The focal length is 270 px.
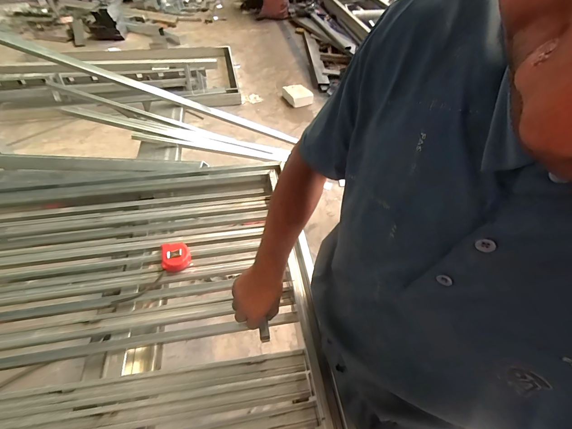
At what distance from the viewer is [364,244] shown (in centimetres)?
30.1

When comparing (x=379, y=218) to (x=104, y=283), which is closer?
(x=379, y=218)

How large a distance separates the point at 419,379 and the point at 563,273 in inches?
7.30

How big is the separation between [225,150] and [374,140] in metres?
1.012

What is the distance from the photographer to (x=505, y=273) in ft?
0.593

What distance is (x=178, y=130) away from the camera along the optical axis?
113.4 centimetres

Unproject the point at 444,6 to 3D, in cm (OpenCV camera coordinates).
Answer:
(12.0, -15.8, 20.6)

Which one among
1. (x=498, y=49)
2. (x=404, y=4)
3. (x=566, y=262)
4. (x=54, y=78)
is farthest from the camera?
(x=54, y=78)

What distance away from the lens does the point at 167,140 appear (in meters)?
1.089

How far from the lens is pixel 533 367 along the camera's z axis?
19.7cm

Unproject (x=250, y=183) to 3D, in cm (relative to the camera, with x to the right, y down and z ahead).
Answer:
(-11.7, -10.3, 89.3)

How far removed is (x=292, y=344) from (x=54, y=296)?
997 mm

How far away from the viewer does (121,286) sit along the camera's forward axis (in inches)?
25.71

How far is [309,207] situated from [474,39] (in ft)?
1.051

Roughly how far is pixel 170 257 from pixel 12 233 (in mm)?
477

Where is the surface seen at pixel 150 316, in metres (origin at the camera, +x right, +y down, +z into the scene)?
(-0.304, 0.228, 0.612)

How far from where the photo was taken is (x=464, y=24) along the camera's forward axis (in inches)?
7.72

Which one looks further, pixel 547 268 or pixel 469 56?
pixel 469 56

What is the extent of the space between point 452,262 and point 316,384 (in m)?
0.416

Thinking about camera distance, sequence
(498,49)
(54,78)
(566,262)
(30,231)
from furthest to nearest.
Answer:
(54,78), (30,231), (498,49), (566,262)

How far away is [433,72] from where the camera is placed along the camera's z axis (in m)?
0.212

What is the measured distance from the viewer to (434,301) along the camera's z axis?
0.231 meters
